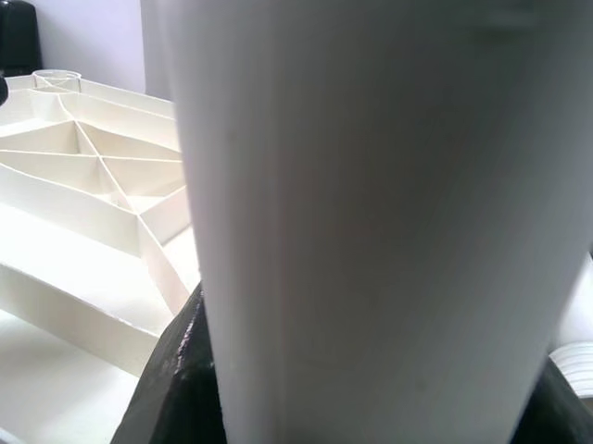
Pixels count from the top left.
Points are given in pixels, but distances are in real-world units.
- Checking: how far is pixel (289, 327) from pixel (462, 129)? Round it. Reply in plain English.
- Close to 3 cm.
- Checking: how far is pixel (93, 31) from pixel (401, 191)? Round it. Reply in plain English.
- Close to 97 cm.
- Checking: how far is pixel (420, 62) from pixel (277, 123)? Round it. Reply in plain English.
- Close to 2 cm.
